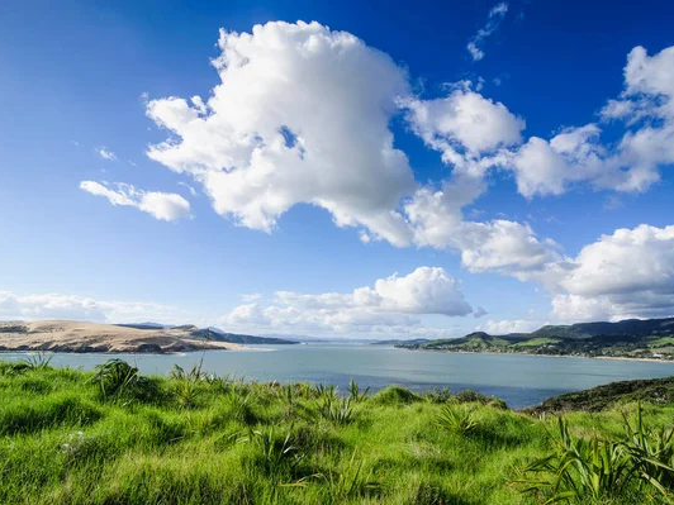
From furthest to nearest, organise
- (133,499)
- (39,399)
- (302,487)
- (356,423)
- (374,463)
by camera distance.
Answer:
1. (356,423)
2. (39,399)
3. (374,463)
4. (302,487)
5. (133,499)

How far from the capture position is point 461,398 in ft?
78.2

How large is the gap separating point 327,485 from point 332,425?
12.8 ft

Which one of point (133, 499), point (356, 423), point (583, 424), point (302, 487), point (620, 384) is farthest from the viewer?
point (620, 384)

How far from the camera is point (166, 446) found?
19.4 feet

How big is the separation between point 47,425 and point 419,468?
6.36 meters

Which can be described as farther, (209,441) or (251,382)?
(251,382)

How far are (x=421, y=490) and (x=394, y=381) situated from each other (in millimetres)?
67045

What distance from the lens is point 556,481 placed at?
14.1 ft

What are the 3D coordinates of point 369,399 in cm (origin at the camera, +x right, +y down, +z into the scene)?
(154, 679, 1623)

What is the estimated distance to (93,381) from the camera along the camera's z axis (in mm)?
9031

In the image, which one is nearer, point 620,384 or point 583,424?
point 583,424

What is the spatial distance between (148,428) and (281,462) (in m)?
2.63

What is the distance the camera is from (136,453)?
525 cm

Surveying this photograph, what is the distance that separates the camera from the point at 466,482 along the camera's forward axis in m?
5.48

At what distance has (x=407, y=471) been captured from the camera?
5.61m

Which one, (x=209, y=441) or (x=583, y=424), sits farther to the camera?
(x=583, y=424)

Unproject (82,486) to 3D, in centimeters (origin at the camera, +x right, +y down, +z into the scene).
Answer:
(-278, 259, 404)

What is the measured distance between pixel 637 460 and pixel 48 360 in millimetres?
14255

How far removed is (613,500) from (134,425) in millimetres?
7384

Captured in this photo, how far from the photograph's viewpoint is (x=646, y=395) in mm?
31182

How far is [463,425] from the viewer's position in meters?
8.70

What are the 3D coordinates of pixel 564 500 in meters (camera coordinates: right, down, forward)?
(3.06, 3.33, 4.59)
